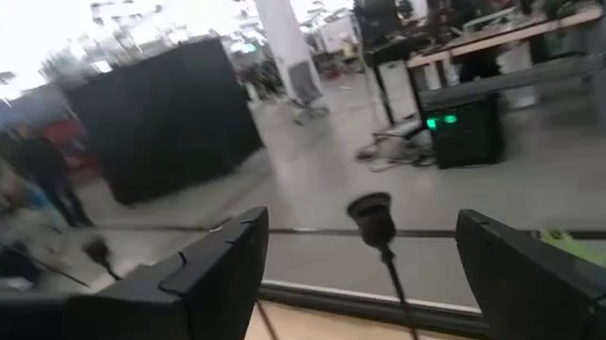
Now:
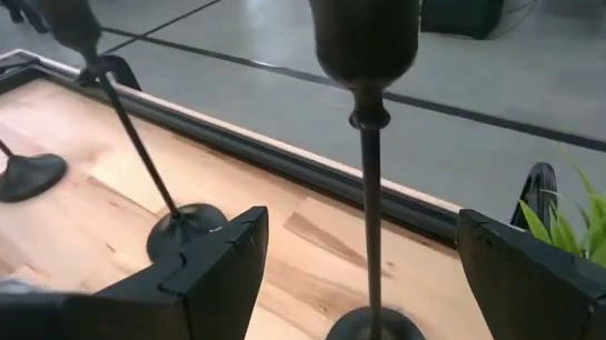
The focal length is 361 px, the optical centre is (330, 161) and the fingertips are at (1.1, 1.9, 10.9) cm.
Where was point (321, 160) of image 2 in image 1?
[379, 297]
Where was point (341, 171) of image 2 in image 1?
[397, 302]
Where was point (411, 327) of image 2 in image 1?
out of view
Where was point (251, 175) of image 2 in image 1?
[331, 319]
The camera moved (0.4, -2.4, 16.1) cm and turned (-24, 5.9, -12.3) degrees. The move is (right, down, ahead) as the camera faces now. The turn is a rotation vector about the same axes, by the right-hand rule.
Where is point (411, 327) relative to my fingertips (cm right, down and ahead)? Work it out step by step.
Match in image 1: out of view, so can't triangulate
Estimated depth ≈ 22.1 cm
Right of the camera = (x - centre x) × depth / focal length = (411 - 330) × 22.1 / 361 = 5.0 cm
Down from the camera = (y - centre y) × depth / focal length = (327 - 161) × 22.1 / 361 = 10.2 cm
From the fingertips = (right, down, depth) - fingertips = (5.0, 10.2, 22.1) - (1.1, 1.9, 10.9) = (3.9, 8.3, 11.2) cm
Between the fingers? no
